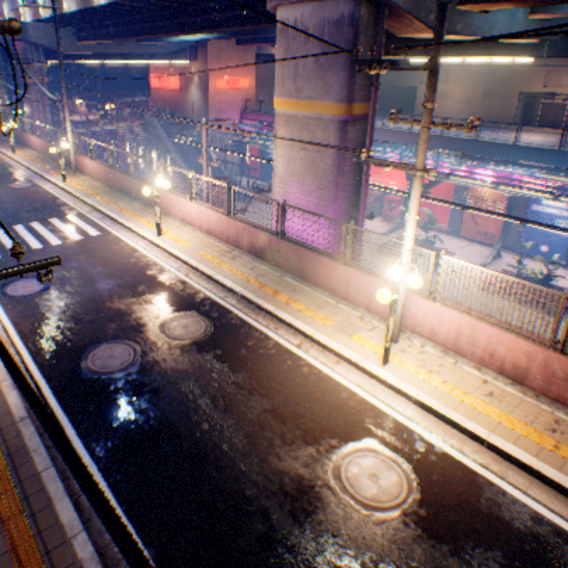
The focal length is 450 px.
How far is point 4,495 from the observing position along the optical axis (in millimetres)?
6872

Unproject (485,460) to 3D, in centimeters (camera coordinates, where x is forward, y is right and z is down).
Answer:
(870, 337, 295)

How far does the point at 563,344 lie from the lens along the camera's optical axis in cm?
930

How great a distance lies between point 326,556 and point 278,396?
3215 millimetres

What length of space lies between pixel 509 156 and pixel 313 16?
22778 mm

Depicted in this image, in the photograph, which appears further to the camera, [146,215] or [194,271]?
[146,215]

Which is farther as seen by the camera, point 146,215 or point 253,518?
point 146,215

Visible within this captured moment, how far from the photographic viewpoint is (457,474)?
8.39 m

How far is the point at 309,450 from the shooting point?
8.52 metres

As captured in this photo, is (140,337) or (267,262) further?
(267,262)

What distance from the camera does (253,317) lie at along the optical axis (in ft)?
40.3

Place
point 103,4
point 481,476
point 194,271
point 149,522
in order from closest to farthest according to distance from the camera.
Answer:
point 149,522, point 481,476, point 194,271, point 103,4

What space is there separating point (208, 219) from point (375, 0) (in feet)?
29.5

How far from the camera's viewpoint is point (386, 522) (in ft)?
24.5

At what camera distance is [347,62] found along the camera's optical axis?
12.3 meters

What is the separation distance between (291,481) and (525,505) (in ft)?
11.8

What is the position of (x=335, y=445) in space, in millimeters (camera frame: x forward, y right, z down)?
(8691, 847, 2826)

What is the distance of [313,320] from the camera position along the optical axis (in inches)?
472

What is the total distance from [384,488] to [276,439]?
6.31 feet

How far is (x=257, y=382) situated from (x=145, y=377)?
2.45m

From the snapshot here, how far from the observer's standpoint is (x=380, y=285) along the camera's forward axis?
1193cm

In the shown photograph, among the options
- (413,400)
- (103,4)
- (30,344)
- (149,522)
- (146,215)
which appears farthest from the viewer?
(103,4)

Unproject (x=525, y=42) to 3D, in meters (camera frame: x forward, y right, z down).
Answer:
(19.93, 10.37, -10.62)
